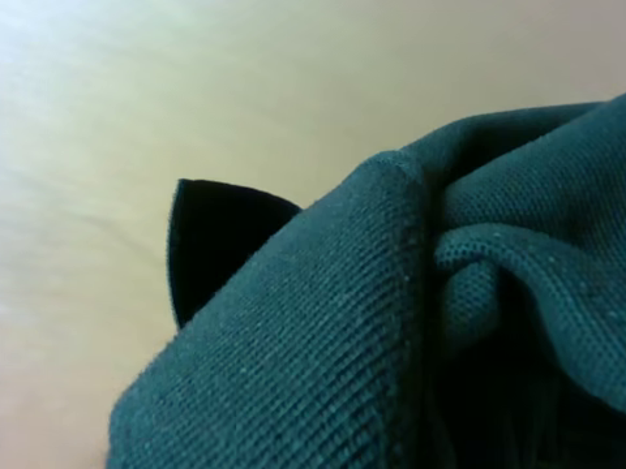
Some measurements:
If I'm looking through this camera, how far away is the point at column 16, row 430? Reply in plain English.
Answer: Maybe 49.6 centimetres.
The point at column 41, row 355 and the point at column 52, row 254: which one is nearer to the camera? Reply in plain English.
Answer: It's the point at column 52, row 254.
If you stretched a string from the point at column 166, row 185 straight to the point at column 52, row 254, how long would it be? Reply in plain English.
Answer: Around 11.3 centimetres, point to point.
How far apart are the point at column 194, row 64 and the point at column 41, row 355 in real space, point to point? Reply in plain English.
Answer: That's roughly 32.2 centimetres.
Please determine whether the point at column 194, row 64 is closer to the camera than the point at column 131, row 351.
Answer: yes
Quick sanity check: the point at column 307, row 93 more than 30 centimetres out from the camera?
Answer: no
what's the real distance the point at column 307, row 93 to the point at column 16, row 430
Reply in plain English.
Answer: I'd say 54.4 centimetres.
